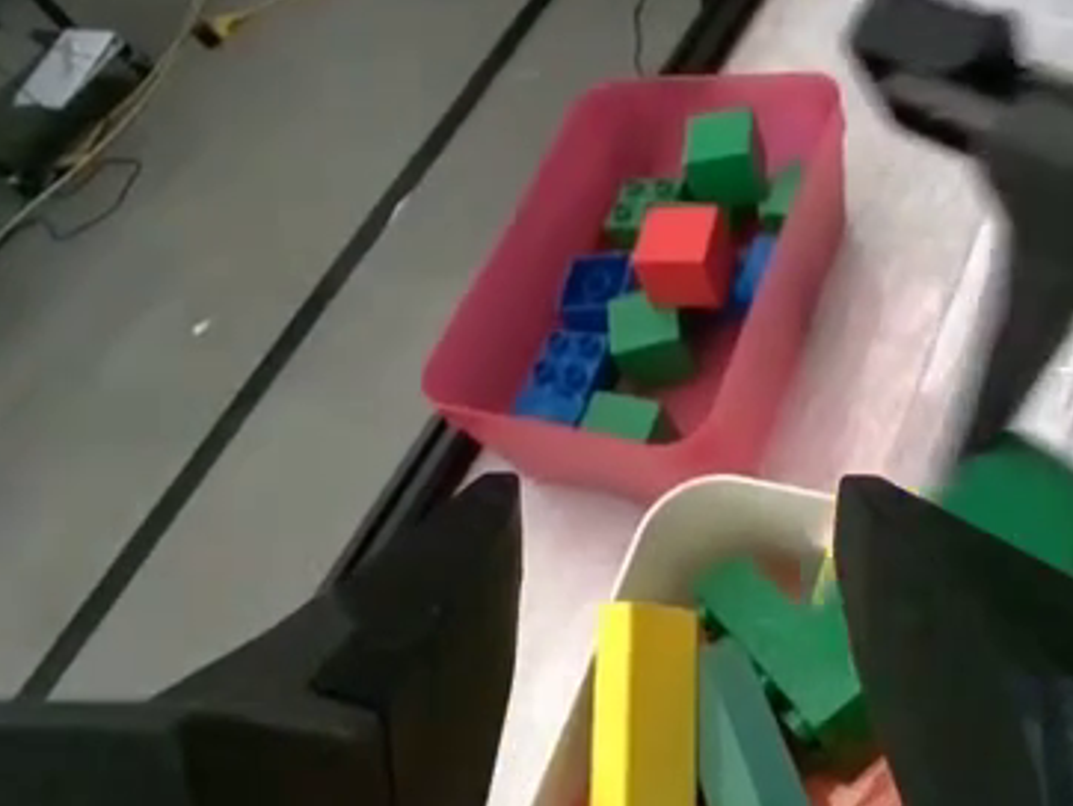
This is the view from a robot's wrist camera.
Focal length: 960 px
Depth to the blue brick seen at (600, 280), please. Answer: 43.7 cm.
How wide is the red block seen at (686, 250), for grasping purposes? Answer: 4.0 cm.
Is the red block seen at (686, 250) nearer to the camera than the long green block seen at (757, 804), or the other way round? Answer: The long green block.
